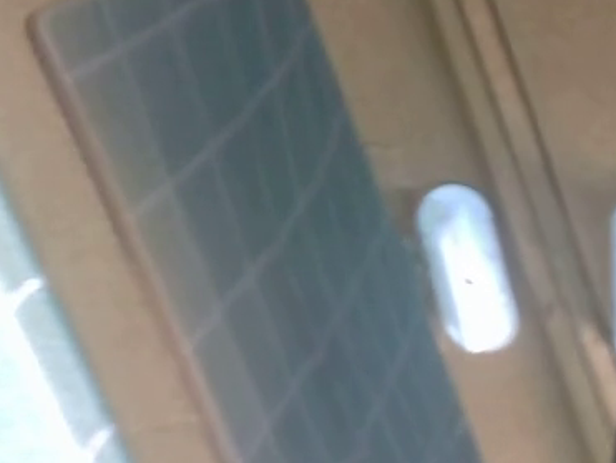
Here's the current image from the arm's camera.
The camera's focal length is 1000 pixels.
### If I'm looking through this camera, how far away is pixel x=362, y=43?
8.4 inches or so.

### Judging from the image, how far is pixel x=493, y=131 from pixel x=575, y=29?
Estimated: 1.1 inches.

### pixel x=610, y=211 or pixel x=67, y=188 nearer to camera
That would be pixel x=610, y=211.

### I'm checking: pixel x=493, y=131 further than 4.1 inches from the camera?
yes

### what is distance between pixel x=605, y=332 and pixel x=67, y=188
Looks like 5.4 inches.

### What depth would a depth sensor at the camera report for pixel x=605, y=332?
Pixel x=605, y=332 sits about 8.3 inches away.

